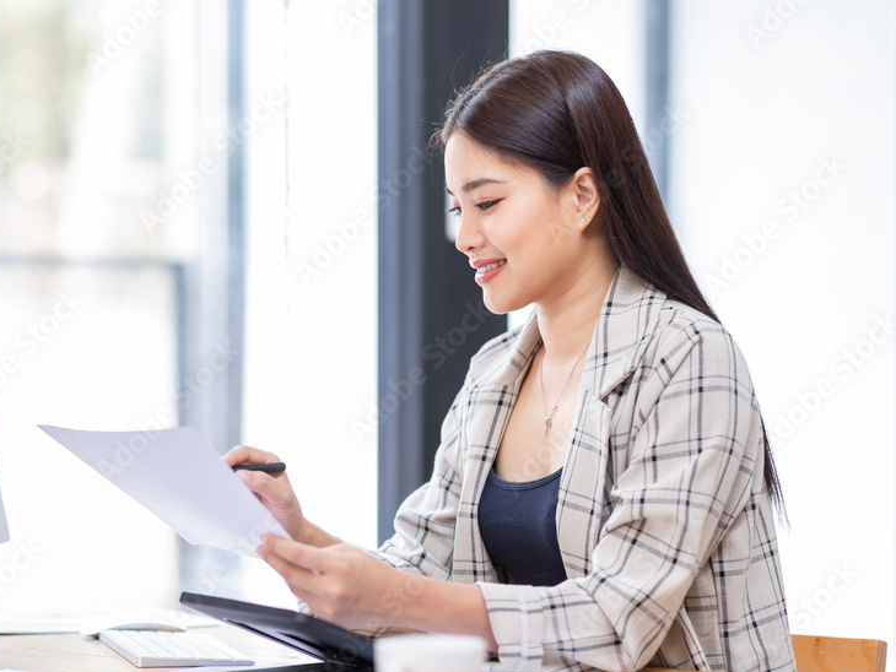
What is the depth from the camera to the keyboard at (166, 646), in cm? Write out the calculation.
Edge pixels: (99, 634), (253, 664)
Actual size parallel to the image plane ~ 15.9 cm
Size in pixels = sqrt((253 - 99)**2 + (664 - 634)**2) = 157 px
Focal length ~ 3500 px
Distance from the camera = focal length * actual size / size in pixels = 3500 * 15.9 / 157 = 354.5 cm
